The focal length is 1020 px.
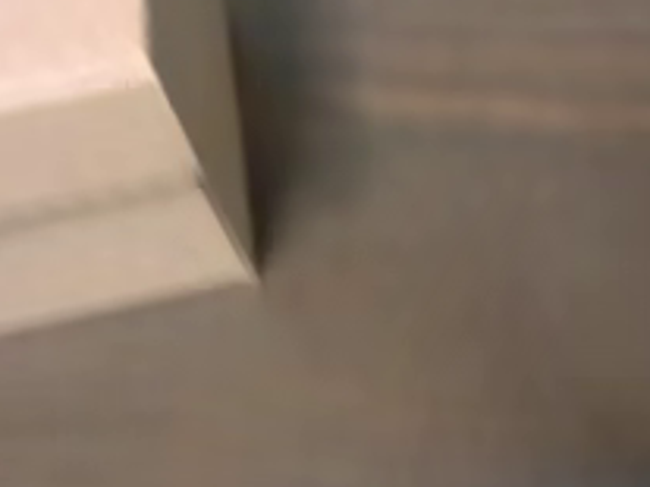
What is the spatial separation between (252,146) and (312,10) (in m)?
0.069

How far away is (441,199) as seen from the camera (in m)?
0.359

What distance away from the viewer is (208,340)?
347 mm

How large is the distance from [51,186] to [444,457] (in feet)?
0.436

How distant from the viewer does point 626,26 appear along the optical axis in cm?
38.5

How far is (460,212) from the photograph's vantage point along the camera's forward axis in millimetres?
354

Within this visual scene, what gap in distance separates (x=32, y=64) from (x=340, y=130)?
0.128 meters

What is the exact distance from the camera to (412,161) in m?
0.370

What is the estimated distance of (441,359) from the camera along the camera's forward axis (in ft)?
1.060

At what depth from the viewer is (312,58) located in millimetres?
409

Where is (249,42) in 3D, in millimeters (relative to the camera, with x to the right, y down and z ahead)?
(-26, -77, 420)

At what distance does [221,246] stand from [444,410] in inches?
3.49

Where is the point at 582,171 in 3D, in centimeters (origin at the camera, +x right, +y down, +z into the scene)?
(9.0, -2.6, 35.2)

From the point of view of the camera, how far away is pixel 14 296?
1.155 feet

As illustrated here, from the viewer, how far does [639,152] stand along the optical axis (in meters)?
0.352

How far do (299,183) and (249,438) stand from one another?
97 millimetres

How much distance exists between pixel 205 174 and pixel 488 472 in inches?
4.74

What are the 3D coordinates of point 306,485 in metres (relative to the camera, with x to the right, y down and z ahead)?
(-0.005, 0.073, 0.310)
